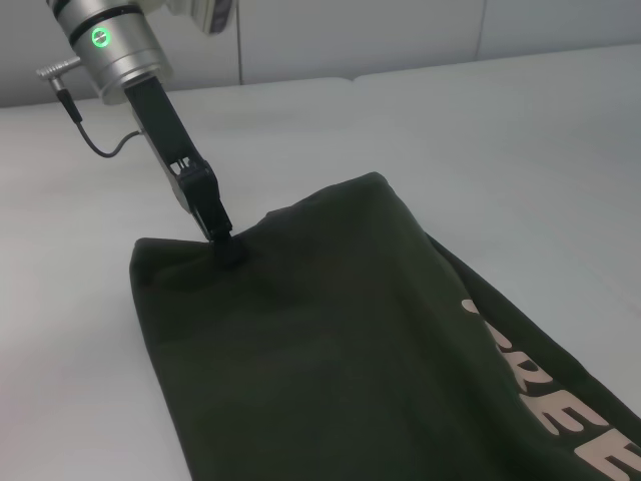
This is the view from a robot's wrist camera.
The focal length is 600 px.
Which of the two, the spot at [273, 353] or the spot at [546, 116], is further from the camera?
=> the spot at [546, 116]
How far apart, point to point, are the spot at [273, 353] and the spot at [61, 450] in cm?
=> 14.1 cm
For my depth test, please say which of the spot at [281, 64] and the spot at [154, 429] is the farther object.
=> the spot at [281, 64]
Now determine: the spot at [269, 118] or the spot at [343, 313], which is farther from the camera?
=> the spot at [269, 118]
